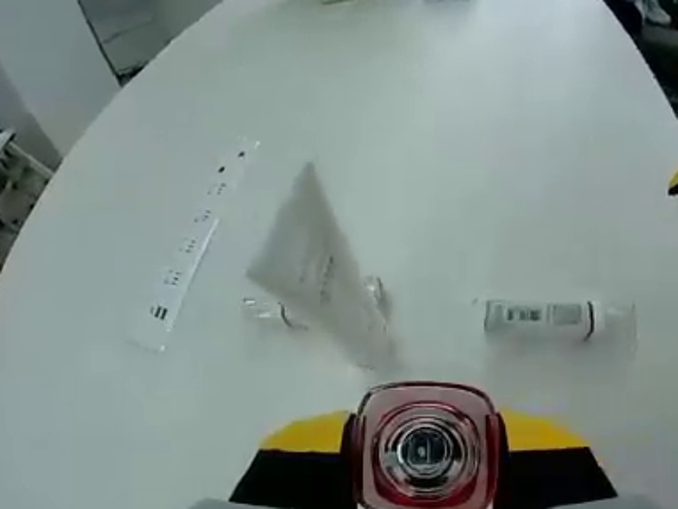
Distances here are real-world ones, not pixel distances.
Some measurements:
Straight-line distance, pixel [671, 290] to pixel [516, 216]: 168 mm.
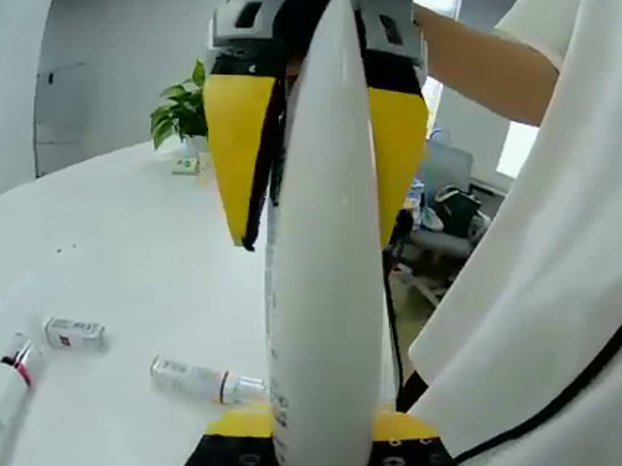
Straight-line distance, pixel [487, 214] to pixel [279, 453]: 1868 mm.
